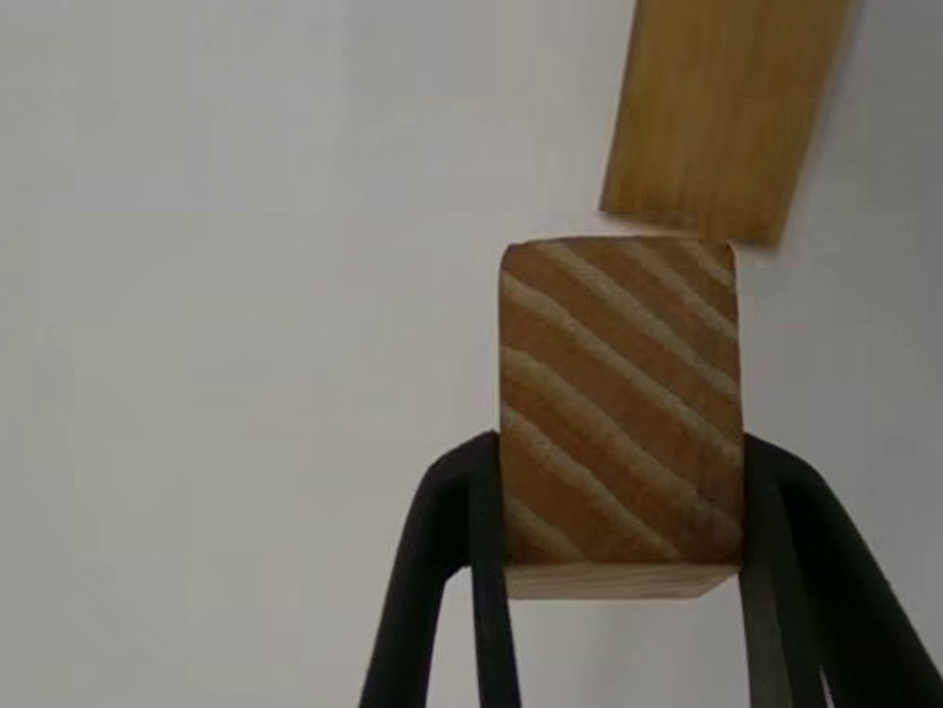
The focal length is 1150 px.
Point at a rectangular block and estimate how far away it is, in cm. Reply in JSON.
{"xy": [617, 403], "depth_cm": 11.6}
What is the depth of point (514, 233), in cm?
23.3
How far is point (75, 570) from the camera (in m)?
0.298
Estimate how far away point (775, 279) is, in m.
0.229
